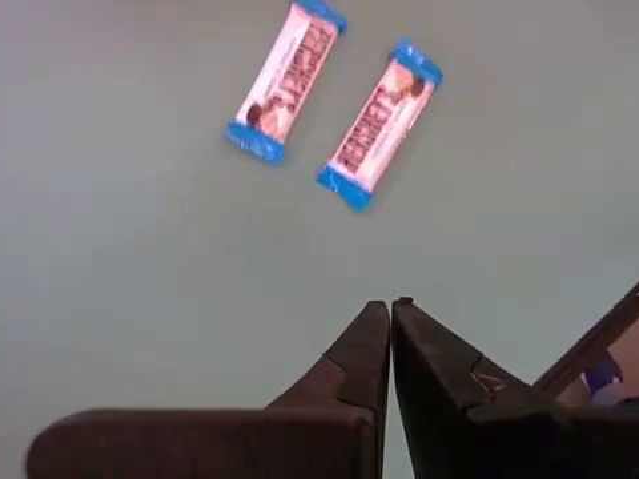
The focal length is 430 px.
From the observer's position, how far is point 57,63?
9.82 inches

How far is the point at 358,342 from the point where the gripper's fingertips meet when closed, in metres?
0.03

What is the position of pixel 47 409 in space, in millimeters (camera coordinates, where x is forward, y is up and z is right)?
(264, -101, -161)

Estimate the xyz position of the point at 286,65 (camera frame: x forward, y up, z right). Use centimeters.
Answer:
(25.4, 10.1, -1.9)

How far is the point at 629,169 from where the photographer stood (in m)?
0.27

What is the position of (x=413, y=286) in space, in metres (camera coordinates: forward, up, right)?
(0.269, -0.030, 0.060)

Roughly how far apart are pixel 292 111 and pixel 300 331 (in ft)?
0.44

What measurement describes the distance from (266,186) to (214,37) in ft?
0.29

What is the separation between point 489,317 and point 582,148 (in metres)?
0.12

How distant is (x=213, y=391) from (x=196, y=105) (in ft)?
0.56

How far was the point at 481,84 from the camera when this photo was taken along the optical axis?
259mm

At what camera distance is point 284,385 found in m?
0.27

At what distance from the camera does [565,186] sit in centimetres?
26.7

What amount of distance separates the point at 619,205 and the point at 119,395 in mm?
340

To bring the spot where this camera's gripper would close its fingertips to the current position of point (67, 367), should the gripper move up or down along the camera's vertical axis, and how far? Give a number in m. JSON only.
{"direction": "down", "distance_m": 0.056}

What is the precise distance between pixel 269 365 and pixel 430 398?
212 millimetres

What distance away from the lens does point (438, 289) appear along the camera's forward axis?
27.0 cm

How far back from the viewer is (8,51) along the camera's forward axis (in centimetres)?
24.8

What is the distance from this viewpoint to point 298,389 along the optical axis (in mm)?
64

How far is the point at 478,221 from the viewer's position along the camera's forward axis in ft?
0.88

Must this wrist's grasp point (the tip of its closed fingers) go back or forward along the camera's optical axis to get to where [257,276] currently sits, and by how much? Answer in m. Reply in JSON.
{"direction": "forward", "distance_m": 0.156}

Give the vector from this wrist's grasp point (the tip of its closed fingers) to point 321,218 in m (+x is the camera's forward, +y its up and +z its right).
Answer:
(0.155, 0.033, -0.017)
